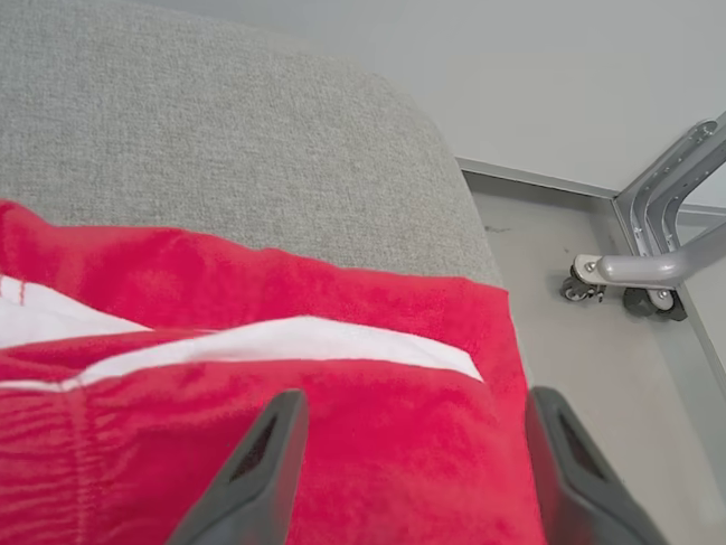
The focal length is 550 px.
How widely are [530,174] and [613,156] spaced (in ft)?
0.398

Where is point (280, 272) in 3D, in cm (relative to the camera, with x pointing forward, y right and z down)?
(19.7, -2.8, 0.1)

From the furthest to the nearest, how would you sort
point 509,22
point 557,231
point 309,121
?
1. point 557,231
2. point 509,22
3. point 309,121

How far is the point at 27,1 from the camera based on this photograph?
0.262 meters

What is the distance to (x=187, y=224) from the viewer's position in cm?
21.6

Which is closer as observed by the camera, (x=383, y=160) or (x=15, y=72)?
(x=15, y=72)

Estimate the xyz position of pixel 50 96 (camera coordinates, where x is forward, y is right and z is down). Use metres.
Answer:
(0.229, -0.118, -0.066)

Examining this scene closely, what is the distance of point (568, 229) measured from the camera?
88.5 centimetres

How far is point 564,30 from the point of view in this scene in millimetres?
615

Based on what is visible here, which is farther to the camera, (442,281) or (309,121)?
(309,121)

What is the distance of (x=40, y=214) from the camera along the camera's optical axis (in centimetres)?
19.6

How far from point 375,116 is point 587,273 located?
22.85 inches

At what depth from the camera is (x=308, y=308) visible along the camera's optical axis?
0.627 ft

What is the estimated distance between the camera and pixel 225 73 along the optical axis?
281mm

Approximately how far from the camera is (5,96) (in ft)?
0.726

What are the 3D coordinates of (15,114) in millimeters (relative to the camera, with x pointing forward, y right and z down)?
(218, -125, -56)

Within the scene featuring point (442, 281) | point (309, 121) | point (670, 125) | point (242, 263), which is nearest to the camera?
point (242, 263)

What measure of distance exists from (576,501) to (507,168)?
769 mm

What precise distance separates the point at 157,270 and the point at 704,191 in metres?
0.872

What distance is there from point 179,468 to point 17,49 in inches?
7.85

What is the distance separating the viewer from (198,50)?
284 millimetres

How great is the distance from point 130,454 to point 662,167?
88.4 cm

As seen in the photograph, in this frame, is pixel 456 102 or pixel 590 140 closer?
pixel 456 102
